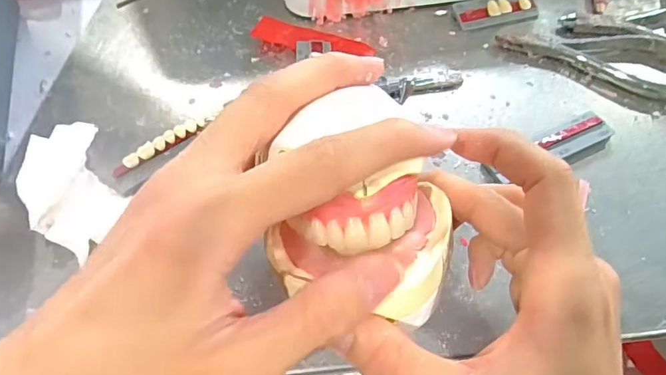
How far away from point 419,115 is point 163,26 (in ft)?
0.629

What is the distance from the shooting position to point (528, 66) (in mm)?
318

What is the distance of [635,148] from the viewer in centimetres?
28.2

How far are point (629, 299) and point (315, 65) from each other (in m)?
0.207

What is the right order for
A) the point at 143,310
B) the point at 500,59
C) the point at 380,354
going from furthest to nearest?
the point at 500,59, the point at 380,354, the point at 143,310

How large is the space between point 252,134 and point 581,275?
11.5 cm

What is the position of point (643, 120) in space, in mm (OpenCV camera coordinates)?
(199, -43, 292)

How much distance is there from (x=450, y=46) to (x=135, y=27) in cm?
22.0

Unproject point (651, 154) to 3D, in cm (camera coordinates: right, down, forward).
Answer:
(19.6, -2.0, 27.9)

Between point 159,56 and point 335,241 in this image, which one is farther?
point 159,56

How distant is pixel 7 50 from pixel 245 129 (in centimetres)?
26.8

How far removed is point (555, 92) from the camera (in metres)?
0.305

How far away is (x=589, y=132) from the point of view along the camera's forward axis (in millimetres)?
278

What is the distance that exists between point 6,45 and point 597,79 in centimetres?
39.0

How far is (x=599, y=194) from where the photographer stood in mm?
268

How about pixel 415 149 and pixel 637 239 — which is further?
pixel 637 239

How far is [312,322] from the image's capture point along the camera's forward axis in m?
0.141

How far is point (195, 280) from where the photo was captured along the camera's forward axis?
0.132 meters

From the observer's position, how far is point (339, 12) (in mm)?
343

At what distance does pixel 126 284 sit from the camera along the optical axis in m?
0.132

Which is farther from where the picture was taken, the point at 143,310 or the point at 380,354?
the point at 380,354

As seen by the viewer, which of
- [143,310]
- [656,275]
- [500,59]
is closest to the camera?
[143,310]

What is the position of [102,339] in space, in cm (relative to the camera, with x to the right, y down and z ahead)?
(-6.2, 4.1, 13.4)
